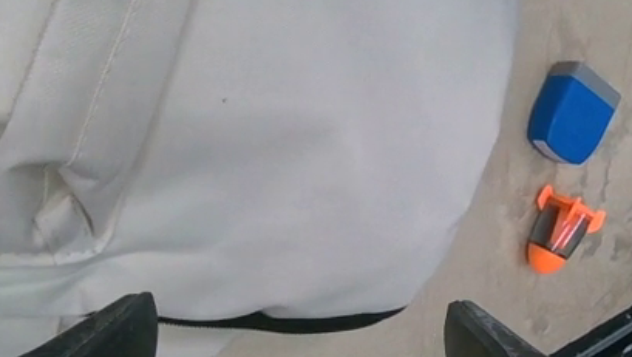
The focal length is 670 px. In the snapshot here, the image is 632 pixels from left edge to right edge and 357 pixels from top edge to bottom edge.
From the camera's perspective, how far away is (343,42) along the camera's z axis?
257 millimetres

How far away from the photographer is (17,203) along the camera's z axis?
21.8 centimetres

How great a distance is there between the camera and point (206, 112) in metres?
0.24

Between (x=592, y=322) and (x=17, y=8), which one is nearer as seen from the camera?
(x=17, y=8)

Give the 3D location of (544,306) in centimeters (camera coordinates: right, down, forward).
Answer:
(14.8, 8.3, 42.3)

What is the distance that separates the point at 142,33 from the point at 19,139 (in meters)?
0.05

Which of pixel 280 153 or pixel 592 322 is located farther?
pixel 592 322

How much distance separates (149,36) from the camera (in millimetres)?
215

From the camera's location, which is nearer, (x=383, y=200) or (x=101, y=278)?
(x=101, y=278)

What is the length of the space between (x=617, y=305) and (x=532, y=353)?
1.281 ft

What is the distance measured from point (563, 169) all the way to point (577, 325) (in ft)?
0.35

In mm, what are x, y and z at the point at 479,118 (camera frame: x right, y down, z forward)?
(73, -27, 296)

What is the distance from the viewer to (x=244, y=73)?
0.801 ft

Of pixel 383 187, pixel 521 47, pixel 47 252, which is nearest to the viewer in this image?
pixel 47 252

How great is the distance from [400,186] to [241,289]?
8.0cm

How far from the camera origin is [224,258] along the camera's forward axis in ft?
0.85

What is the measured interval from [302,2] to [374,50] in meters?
0.04

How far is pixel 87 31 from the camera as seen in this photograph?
0.654ft

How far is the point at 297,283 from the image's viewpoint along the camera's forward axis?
0.891ft

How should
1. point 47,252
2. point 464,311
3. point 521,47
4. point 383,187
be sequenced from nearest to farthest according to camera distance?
point 464,311
point 47,252
point 383,187
point 521,47

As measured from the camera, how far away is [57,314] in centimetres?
24.8

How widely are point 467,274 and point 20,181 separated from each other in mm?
265

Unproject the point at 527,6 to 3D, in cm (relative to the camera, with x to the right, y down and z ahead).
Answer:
(12.4, -10.0, 38.9)
